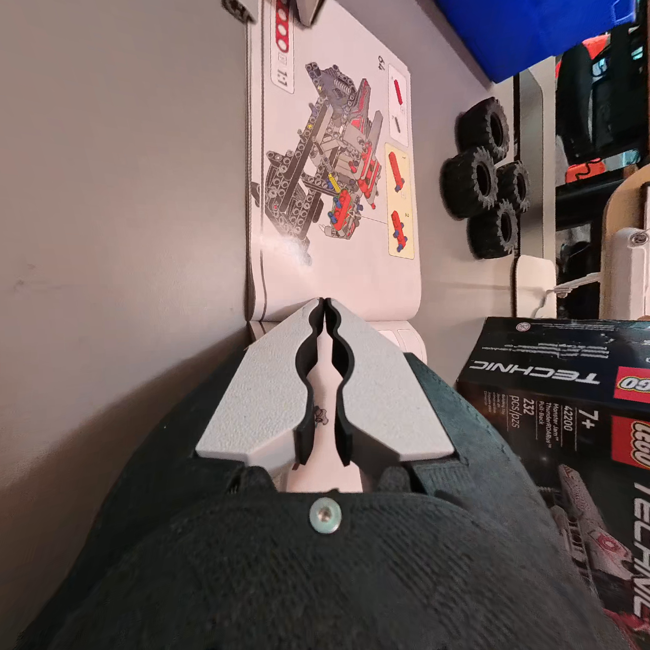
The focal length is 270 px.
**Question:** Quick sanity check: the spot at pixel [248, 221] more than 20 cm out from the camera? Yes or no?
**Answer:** no

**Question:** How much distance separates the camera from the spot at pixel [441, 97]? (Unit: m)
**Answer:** 0.241 m

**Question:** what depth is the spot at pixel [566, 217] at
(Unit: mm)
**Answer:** 619 mm

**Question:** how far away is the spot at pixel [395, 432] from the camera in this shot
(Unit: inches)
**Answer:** 2.7 in

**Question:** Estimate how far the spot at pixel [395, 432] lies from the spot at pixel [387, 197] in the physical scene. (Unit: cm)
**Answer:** 17.5 cm

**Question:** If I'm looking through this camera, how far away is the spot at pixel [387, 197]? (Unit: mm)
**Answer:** 195 mm

